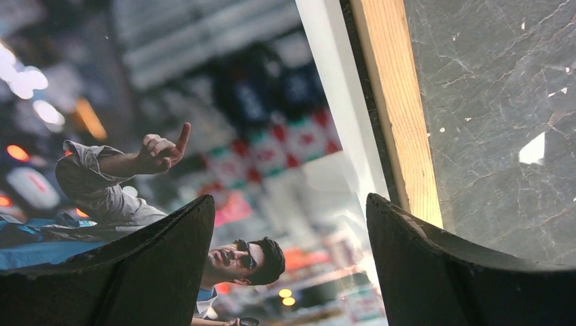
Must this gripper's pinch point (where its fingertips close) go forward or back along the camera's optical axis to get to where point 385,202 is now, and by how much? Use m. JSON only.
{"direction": "back", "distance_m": 0.022}

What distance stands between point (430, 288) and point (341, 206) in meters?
0.09

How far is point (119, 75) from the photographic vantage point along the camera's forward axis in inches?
5.09

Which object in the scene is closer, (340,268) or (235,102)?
(235,102)

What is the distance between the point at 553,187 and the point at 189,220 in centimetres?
20.4

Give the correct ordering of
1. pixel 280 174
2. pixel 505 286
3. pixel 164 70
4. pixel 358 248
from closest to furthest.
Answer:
1. pixel 505 286
2. pixel 164 70
3. pixel 280 174
4. pixel 358 248

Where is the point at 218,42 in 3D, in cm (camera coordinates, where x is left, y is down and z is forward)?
(3.2, -5.2, 12.4)

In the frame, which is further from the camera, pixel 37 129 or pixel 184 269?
pixel 37 129

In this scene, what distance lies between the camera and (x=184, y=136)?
0.471 feet

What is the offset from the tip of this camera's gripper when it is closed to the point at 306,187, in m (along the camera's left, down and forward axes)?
(-0.009, -0.006, 0.010)

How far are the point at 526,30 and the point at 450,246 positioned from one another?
11.7 cm

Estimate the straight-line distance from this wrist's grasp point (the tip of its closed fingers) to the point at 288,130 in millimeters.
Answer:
36

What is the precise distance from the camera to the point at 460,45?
0.440ft

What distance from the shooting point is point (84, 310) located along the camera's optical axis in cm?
5.7

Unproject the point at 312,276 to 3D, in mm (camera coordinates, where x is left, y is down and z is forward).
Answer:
(-13, 74, 191)

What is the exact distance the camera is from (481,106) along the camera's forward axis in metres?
0.15

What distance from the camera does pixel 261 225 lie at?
6.72 inches

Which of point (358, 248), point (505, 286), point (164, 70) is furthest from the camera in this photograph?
point (358, 248)

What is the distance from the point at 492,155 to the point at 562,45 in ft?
0.19

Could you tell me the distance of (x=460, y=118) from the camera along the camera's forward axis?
150 millimetres

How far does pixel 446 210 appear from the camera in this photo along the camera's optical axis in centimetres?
17.7

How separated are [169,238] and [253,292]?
0.395 ft

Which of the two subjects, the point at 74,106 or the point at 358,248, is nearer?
the point at 74,106

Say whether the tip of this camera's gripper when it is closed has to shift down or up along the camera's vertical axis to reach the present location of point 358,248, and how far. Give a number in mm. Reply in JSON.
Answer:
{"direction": "down", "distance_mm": 34}

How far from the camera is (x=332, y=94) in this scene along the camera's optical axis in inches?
5.39

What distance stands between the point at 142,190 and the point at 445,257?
0.479ft

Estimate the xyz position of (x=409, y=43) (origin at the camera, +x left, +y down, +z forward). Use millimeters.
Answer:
(-48, -49, 118)
